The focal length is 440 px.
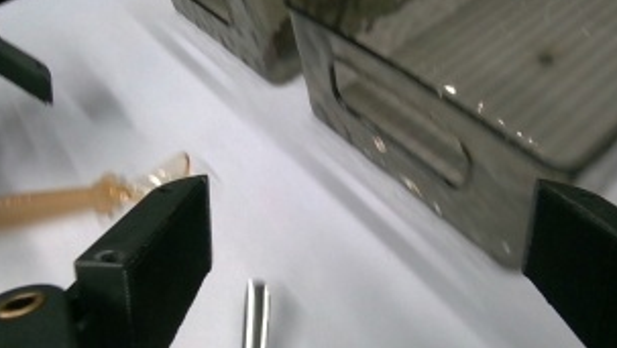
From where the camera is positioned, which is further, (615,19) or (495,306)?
(615,19)

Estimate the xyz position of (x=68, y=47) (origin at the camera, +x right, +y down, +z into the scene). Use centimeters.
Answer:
(-19.4, -10.2, 36.2)

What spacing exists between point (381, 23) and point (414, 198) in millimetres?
114

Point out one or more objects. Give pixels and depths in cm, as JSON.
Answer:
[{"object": "orange spoon", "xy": [66, 202], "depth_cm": 24.8}]

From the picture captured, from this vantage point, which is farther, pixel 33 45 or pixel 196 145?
pixel 33 45

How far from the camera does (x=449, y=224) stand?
209 mm

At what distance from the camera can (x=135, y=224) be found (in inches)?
3.00

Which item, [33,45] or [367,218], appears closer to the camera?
[367,218]

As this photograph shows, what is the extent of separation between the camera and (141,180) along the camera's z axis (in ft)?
0.86

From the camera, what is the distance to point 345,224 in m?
0.22

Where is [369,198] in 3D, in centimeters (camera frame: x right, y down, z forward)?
(3.1, 1.2, 22.6)

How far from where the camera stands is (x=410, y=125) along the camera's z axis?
0.25 meters

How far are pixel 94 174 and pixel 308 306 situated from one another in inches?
6.31

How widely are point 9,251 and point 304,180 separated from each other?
0.17 metres

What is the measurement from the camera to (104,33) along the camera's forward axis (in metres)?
0.36

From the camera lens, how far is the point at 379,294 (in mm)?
195

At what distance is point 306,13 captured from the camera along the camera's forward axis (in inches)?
7.90

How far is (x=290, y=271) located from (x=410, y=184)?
7.2 cm
